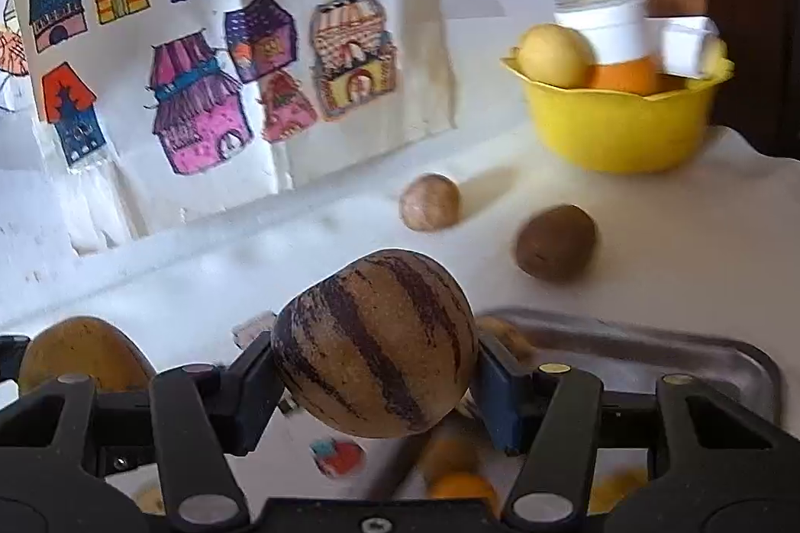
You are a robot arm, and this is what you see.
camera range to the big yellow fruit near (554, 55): 422 mm
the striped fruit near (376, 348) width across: 43 mm
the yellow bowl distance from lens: 438 mm
